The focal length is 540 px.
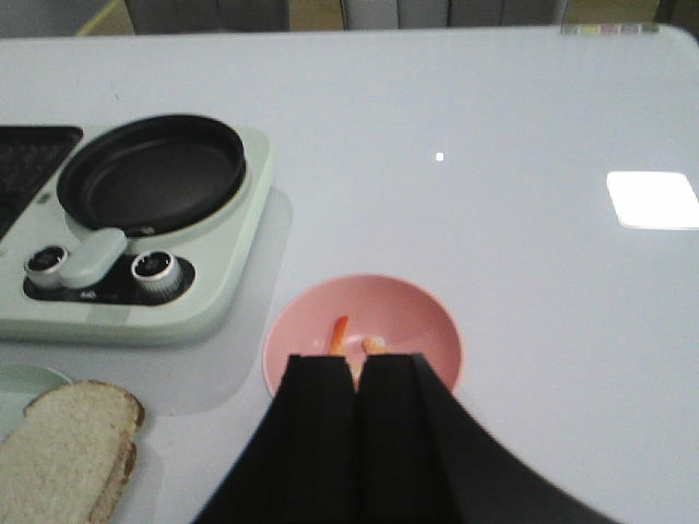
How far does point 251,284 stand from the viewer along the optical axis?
0.490m

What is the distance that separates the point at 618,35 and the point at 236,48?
0.559m

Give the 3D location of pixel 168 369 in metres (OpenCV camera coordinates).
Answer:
(-0.142, 0.096, 0.433)

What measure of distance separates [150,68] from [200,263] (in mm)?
490

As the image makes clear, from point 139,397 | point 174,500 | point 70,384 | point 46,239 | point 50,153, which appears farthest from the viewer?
point 50,153

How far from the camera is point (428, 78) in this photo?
725 millimetres

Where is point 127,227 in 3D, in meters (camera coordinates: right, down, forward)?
(-0.182, -0.018, 0.450)

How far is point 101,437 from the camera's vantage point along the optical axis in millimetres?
357

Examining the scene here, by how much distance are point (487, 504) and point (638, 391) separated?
38.7 cm

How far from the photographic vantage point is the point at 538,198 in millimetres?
547

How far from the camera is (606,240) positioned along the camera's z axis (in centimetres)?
50.1

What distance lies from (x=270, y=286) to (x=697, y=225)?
40.1 centimetres

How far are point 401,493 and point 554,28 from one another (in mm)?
864

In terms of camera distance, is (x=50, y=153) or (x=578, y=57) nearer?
(x=50, y=153)

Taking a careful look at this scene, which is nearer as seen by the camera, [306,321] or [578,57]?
[306,321]

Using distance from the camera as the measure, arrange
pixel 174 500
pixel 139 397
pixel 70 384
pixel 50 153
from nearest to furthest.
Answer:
1. pixel 174 500
2. pixel 70 384
3. pixel 139 397
4. pixel 50 153

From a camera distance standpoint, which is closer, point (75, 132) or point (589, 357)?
point (589, 357)

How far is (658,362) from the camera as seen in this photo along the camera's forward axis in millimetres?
411

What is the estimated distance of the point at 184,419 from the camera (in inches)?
15.88

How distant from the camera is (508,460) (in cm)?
7.9

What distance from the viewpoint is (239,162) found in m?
0.497

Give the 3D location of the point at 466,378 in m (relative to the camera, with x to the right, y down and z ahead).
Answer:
(0.092, 0.098, 0.412)

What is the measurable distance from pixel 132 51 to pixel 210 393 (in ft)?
2.081
